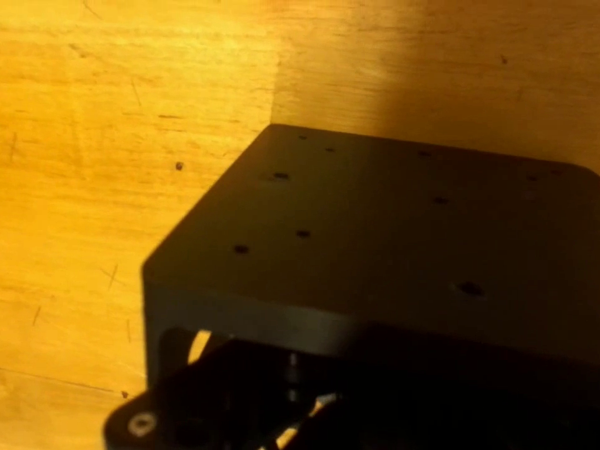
How far is point (300, 371) from where the picture was taken? Answer: 12.0 cm
which one is more distant point (373, 255) or point (58, 321) Answer: point (58, 321)
Checking: how far is point (373, 255) from point (451, 52)? Answer: 11.9 cm
whether point (92, 249) is farther from the viewer than point (222, 97) Answer: yep
I want to know how far point (397, 135) is from the camera. Answer: 20.3 cm
What's the z-distance of point (451, 52) from the camera? Answer: 18.6 cm
How far are point (397, 135) and point (222, 97) from each other? Answer: 8.0 cm
